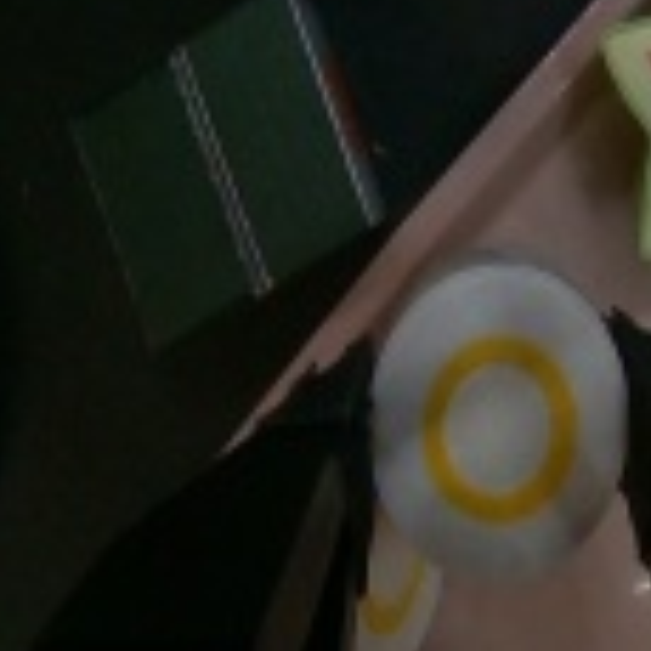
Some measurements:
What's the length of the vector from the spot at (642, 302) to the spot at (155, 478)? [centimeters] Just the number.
14
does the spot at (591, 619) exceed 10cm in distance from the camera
yes
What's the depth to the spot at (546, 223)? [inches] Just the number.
9
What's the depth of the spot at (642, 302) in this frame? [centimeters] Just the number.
23
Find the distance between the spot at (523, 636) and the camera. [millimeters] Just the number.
236
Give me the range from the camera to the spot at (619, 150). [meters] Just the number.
0.23
